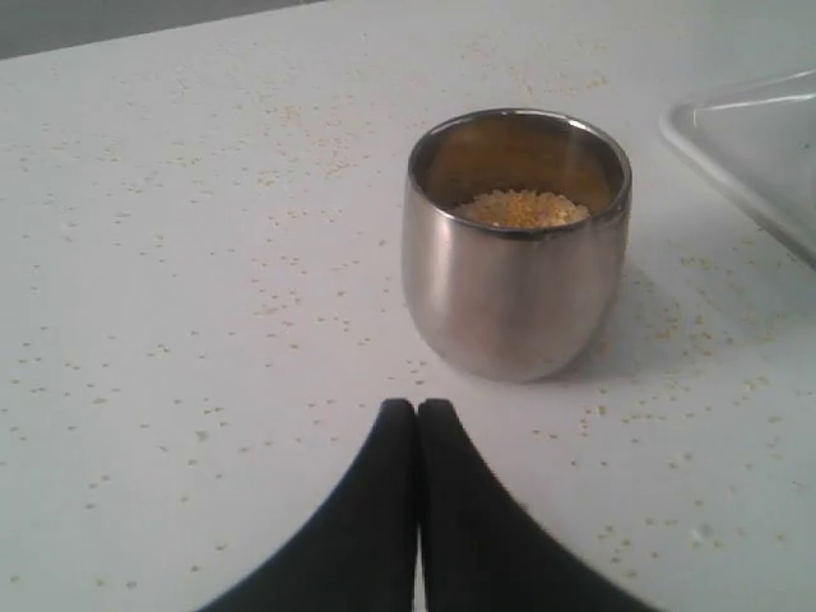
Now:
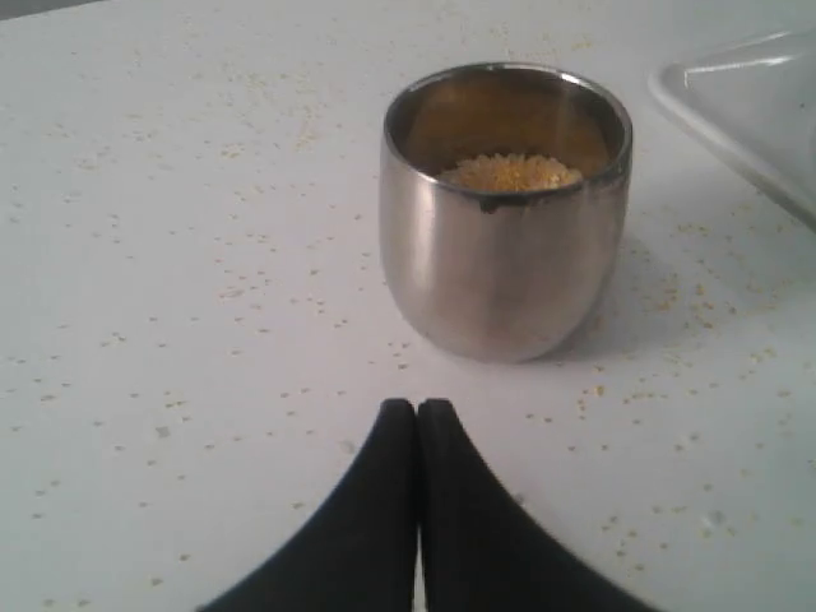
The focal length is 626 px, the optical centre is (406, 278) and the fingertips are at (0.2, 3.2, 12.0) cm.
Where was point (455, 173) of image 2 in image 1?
[472, 207]
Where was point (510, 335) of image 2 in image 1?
[518, 357]
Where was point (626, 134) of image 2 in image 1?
[625, 176]
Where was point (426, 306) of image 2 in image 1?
[442, 328]
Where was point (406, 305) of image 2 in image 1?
[423, 326]
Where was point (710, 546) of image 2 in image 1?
[701, 557]
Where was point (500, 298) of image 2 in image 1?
[510, 323]
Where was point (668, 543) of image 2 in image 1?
[659, 553]
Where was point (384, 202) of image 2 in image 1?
[406, 232]
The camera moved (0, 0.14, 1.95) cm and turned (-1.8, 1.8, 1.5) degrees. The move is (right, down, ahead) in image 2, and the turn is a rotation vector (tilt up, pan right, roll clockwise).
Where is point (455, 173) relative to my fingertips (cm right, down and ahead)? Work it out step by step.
In image 1: (472, 207)
Lens distortion: small
Without the rotation = (472, 207) rotated by (1.8, -1.8, -1.5) degrees = (450, 186)
Shift in y = 186 − 173 = 13 px
Pixels from centre = 186 − 278 = -92 px
Depth = (focal length × move down − pixels from centre × move ahead) / shift = (626 × 0.14 − (-92) × 1.95) / 13 = (87.64 − (-179.4)) / 13 = 267.04 / 13 = 20.5 cm
Right of the camera = (x − centre x) × depth / focal length = (455 − 406) × 20.5 / 626 = 1.6 cm
Down from the camera = (y − centre y) × depth / focal length = (173 − 278) × 20.5 / 626 = -3.4 cm
Offset = (right, down, depth) − fingertips = (1.6, -3.4, 20.5) − (0.2, 3.2, 12.0) = (1.4, -6.6, 8.5) cm
Is that point where the fingertips would close? no
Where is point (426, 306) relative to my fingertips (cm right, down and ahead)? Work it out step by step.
In image 1: (442, 328)
Lens distortion: small
Without the rotation = (442, 328) rotated by (1.8, -1.8, -1.5) degrees = (423, 307)
Shift in x = 423 − 426 = -3 px, too small to triangulate
Depth ≈ 18.7 cm
Right of the camera = (x − centre x) × depth / focal length = (426 − 406) × 18.7 / 626 = 0.6 cm
Down from the camera = (y − centre y) × depth / focal length = (306 − 278) × 18.7 / 626 = 0.8 cm
Offset = (right, down, depth) − fingertips = (0.6, 0.8, 18.7) − (0.2, 3.2, 12.0) = (0.4, -2.4, 6.7) cm
Is that point where the fingertips would close? no
